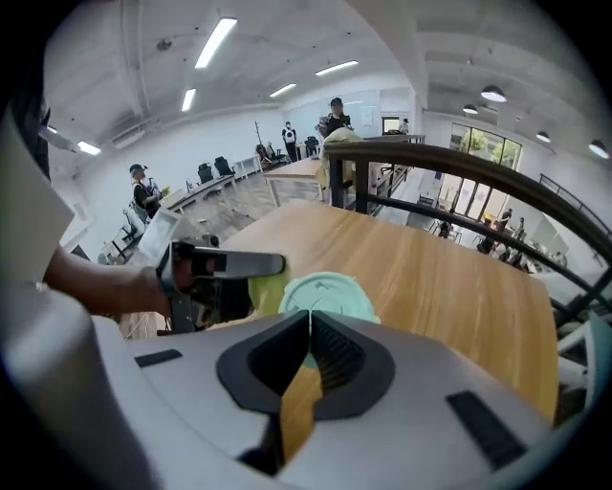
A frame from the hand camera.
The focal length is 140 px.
**Question:** Quick check: how far is point (399, 333) from the lid at (327, 293)?
**Answer:** 0.08 m

**Question:** Depth-wise, point (363, 176) or the lid at (327, 293): which comes first?
**Answer:** The lid at (327, 293)

**Question:** Okay, the cloth at (266, 291) versus point (235, 146): which one's closer to the camera?
**Answer:** The cloth at (266, 291)

**Question:** Point (271, 178) and point (355, 121): which one is nearer to the camera?
**Answer:** Point (271, 178)

